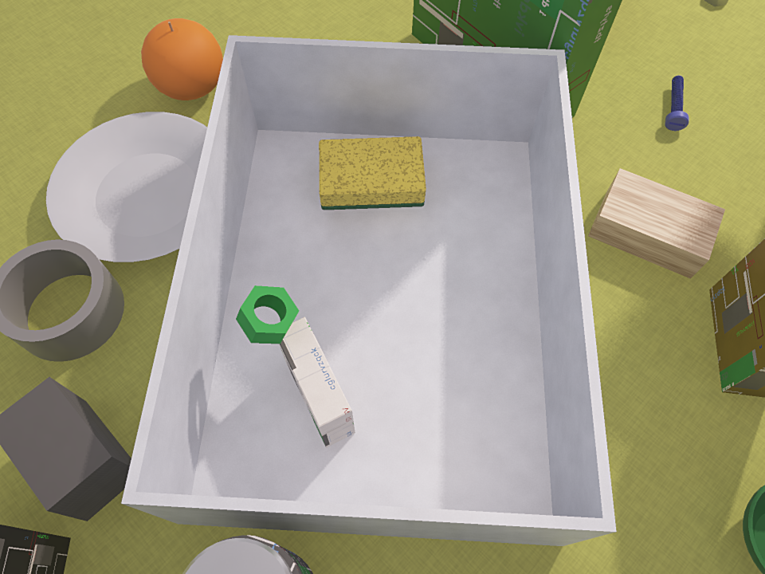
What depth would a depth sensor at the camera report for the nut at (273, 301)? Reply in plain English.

About 47.7 cm from the camera.

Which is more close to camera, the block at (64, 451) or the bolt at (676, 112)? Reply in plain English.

It's the block.

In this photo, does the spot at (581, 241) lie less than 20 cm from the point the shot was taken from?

no

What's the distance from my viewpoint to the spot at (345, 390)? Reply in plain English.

I'd estimate 53.1 cm.

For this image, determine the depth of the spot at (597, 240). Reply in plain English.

Maybe 60.3 cm.

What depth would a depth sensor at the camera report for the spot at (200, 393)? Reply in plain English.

Around 50.2 cm.

